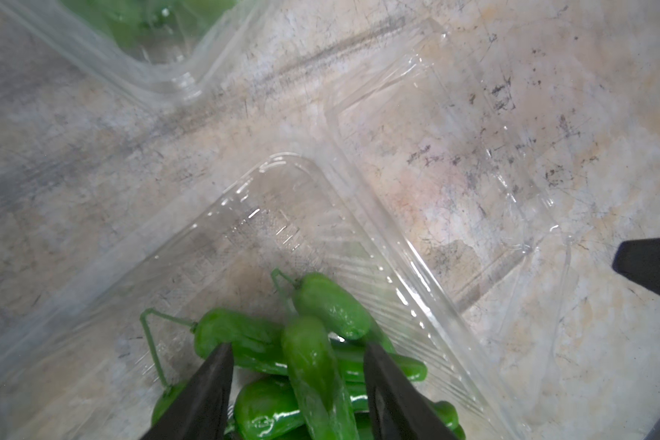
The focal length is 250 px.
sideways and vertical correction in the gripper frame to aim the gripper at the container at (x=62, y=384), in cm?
Left: 10.5 cm, down: 2.4 cm.
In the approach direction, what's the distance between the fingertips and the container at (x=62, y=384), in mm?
5 mm.
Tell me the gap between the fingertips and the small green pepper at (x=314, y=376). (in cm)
0.8 cm.
